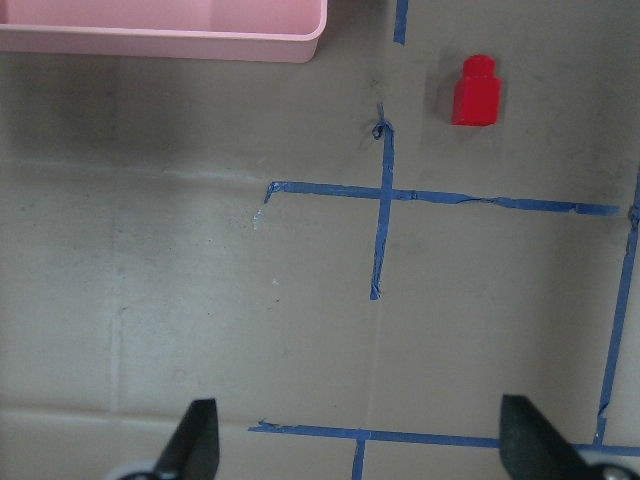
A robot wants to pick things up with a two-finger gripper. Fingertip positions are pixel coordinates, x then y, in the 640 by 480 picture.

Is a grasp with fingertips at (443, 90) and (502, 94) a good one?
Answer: Yes

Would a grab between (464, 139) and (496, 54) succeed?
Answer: Yes

